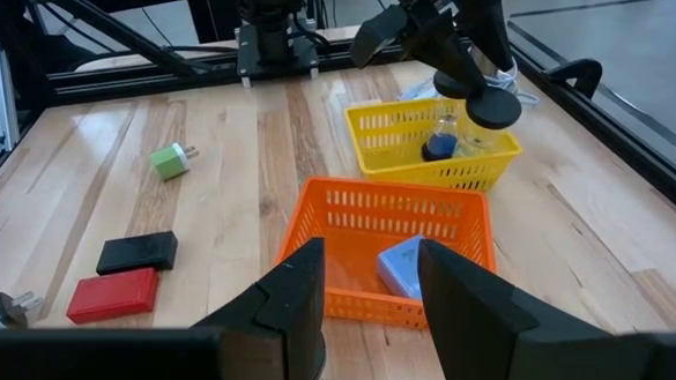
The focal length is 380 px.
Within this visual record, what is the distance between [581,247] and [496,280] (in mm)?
318

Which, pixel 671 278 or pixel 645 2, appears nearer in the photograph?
pixel 671 278

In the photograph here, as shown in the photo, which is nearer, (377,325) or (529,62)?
(377,325)

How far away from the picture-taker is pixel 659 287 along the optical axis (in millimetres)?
302

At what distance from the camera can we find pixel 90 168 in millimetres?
456

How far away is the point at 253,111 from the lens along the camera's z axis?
533 mm

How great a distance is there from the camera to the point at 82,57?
2.249 ft

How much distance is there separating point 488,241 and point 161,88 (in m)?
0.53

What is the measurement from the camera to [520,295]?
71mm

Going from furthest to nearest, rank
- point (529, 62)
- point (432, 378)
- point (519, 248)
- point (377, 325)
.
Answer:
point (529, 62) → point (519, 248) → point (377, 325) → point (432, 378)

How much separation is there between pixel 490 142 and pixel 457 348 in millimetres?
312

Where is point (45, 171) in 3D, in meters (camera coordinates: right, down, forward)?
(-0.358, -0.023, 0.454)

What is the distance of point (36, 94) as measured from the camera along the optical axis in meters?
0.55

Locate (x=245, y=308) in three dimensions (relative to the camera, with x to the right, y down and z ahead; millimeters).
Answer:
(-16, 21, 65)

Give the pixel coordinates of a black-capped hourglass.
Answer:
[492, 109]

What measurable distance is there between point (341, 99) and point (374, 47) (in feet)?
0.86

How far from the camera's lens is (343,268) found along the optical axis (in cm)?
33.1

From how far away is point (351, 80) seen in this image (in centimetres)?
58.8
